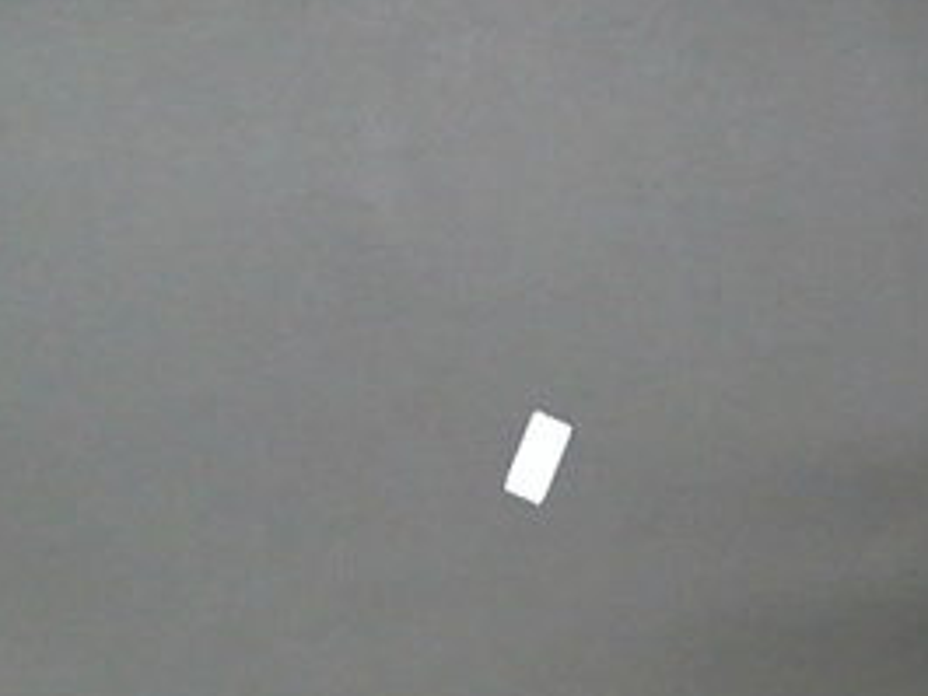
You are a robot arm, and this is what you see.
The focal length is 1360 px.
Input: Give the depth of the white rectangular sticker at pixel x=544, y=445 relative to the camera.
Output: 579mm
